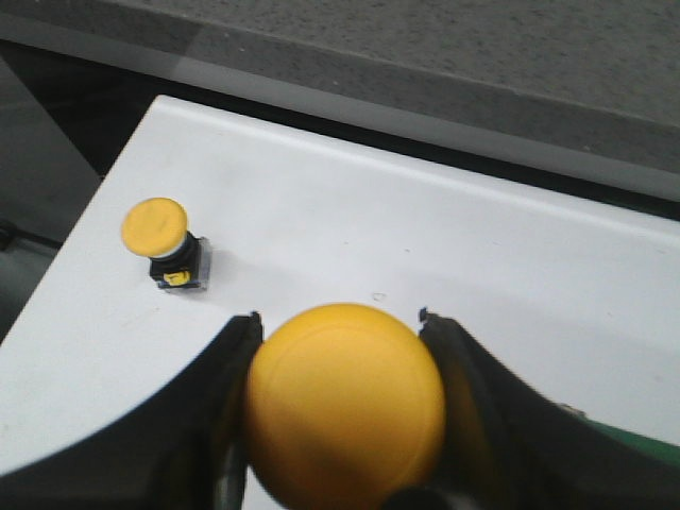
Could you estimate how far the spot at pixel column 540, row 77 is from the camera? around 310 mm
the depth at the spot at pixel column 422, row 391? around 97 mm
What is the distance between the camera and the spot at pixel column 252, row 116? around 432 mm
